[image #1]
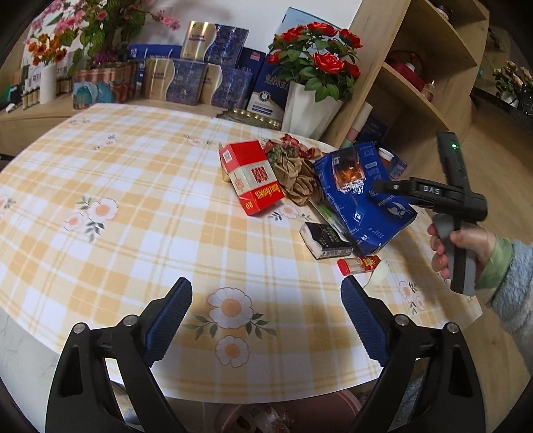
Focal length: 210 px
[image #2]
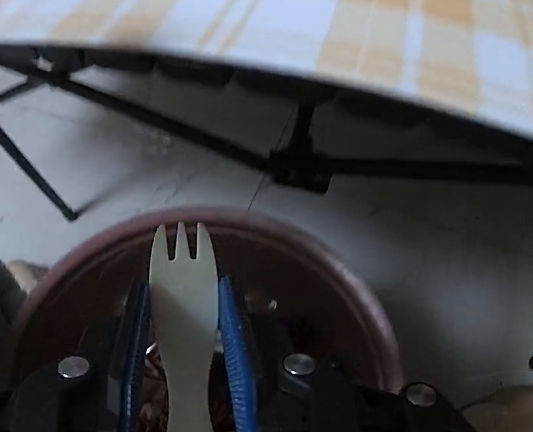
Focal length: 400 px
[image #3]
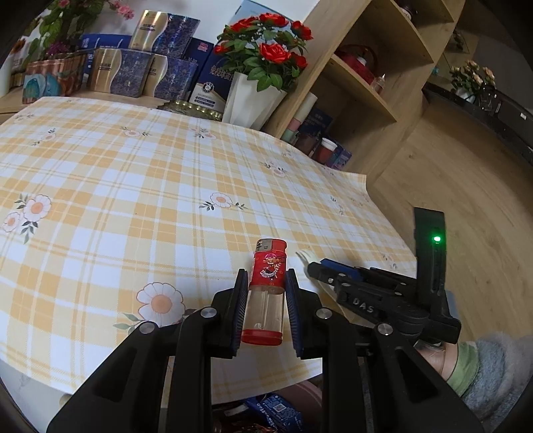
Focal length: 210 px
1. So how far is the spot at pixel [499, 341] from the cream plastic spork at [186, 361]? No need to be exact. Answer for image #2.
585 mm
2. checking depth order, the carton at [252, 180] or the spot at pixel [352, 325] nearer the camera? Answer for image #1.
The spot at pixel [352, 325], I think.
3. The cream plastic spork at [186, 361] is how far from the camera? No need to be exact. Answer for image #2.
About 115 mm.
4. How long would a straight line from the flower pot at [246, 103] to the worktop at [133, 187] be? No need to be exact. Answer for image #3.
Around 447 mm.
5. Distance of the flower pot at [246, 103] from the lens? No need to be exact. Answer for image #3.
I'd say 522 mm.
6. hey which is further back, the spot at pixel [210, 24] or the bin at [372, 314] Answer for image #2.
The bin at [372, 314], I'd say.
